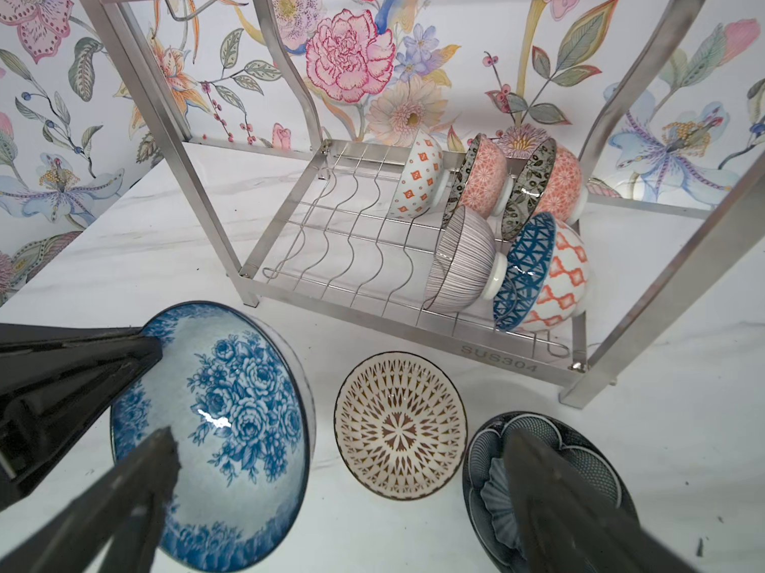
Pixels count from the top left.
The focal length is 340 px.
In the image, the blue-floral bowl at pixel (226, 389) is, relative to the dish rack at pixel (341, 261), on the left.
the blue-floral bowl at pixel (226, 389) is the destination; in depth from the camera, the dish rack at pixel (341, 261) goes closer
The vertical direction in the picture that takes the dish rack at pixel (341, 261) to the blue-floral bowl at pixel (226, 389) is down.
